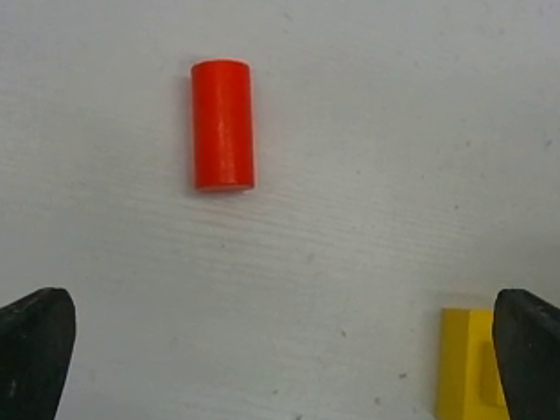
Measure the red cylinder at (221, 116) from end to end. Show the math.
Real span ≈ 5.2 cm
Edge pixels: (220, 59), (224, 190)
Span in the image = √((224 − 220)² + (190 − 59)²) = 131 px
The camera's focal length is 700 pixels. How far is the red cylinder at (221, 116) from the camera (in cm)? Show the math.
Distance from the camera = focal length × real span / span in the image = 700 × 5.2 / 131 = 27.8 cm
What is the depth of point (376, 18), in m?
0.319
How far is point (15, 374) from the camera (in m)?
0.121
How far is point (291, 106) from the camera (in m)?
0.304
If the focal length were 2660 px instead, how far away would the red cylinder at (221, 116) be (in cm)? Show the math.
Distance from the camera = focal length × real span / span in the image = 2660 × 5.2 / 131 = 105.6 cm
